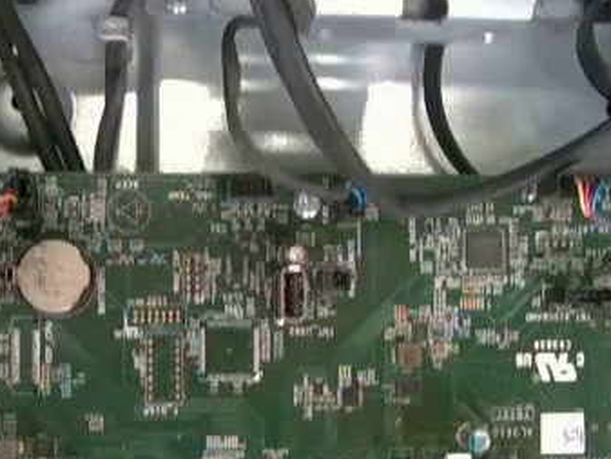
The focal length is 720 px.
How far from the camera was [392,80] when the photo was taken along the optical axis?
0.766 ft

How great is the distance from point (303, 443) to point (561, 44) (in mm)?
150

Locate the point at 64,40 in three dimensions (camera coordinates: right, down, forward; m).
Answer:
(-0.075, -0.059, 0.224)

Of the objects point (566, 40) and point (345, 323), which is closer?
point (345, 323)

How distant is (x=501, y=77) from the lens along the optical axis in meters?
0.240

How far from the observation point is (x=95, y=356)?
0.638ft

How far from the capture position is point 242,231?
20.6 centimetres

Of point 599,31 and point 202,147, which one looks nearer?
point 202,147

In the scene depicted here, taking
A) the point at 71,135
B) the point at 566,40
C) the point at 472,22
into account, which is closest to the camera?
the point at 472,22

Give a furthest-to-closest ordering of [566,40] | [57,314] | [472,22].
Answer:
1. [566,40]
2. [57,314]
3. [472,22]

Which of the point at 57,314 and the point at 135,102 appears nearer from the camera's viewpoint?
the point at 57,314

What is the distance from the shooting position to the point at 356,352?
0.676 feet

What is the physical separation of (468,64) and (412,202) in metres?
0.063

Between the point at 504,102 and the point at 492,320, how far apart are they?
0.071 metres

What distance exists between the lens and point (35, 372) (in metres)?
0.191

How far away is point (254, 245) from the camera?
206mm

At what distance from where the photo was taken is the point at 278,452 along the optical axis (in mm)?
198

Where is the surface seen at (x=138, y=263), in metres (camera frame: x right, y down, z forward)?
(-0.047, 0.010, 0.200)

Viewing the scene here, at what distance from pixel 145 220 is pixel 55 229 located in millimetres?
26

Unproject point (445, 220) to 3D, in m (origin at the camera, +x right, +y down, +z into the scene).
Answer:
(0.040, -0.002, 0.216)

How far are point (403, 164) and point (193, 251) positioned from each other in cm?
7.2

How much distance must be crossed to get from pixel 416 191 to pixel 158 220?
0.244ft

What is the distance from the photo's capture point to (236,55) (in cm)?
22.7
